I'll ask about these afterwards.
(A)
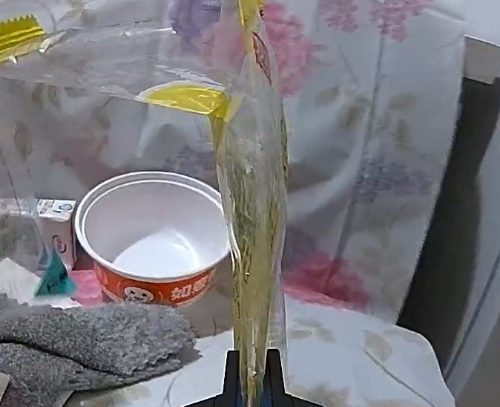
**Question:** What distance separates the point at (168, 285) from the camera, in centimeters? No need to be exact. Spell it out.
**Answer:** thirty-seven centimetres

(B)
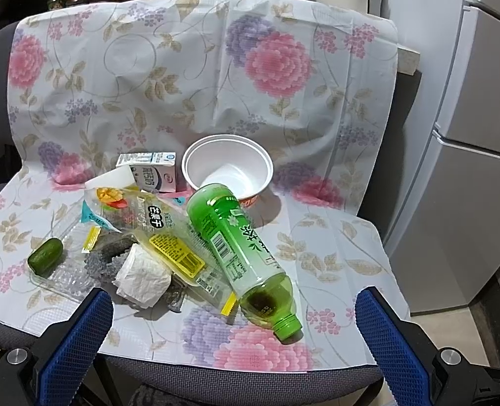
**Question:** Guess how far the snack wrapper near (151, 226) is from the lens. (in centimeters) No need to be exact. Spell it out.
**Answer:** thirty-five centimetres

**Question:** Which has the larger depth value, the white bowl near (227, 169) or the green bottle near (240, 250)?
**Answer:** the white bowl

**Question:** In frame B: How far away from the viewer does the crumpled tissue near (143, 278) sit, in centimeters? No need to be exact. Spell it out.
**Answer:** thirty-one centimetres

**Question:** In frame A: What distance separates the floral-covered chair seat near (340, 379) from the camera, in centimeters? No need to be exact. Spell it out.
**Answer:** thirty-four centimetres

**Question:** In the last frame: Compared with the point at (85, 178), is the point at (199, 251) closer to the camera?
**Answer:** yes

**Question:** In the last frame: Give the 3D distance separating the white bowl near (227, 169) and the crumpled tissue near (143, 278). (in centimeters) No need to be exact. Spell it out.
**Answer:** thirty centimetres

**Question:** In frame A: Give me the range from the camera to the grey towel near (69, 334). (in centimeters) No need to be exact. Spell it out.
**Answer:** thirty centimetres

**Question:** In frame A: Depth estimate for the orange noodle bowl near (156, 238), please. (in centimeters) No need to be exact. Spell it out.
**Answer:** forty-eight centimetres

